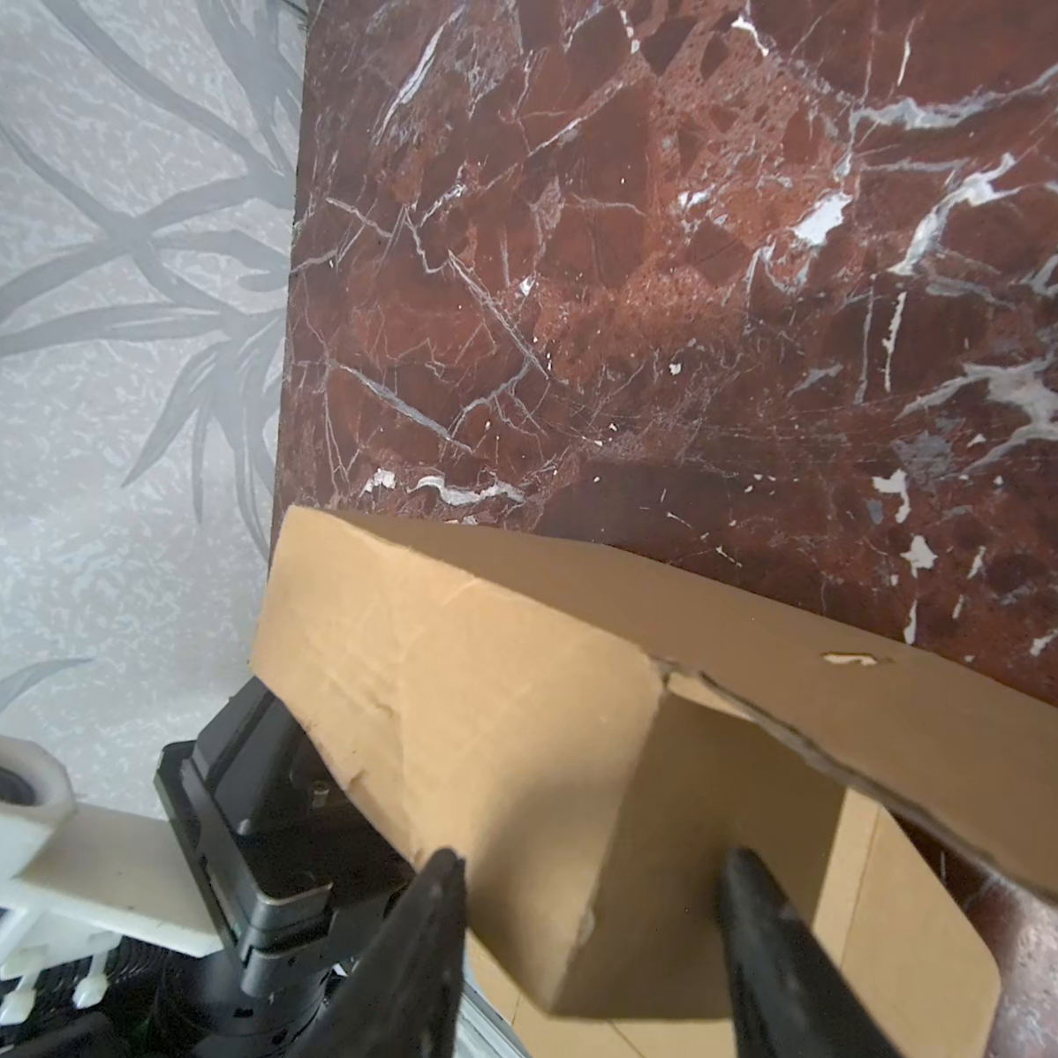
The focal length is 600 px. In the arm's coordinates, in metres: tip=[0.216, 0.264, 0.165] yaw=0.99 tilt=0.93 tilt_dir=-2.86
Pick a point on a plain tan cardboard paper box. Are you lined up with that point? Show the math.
Plain tan cardboard paper box: pixel (527, 690)
Where the gripper would land if it went straight down: (577, 875)
Error right in the image ≈ -0.012 m
Error up in the image ≈ 0.026 m
Image right, in the arm's axes = (cos(yaw), sin(yaw)) = (cos(0.99), sin(0.99)) = (0.549, 0.836)
Image up, in the arm's axes = (-sin(yaw), cos(yaw)) = (-0.836, 0.549)
Move = error right × image right + error up × image up = -0.012 × (0.549, 0.836) + 0.026 × (-0.836, 0.549) = (-0.028, 0.004) m
Target = tip + move = (0.216, 0.264) + (-0.028, 0.004) = (0.188, 0.268) m
Distance to move = √((-0.028)² + 0.004²) = 0.028 m
Lined up (within 0.02 m)? 0.028 ≥ 0.02, so no
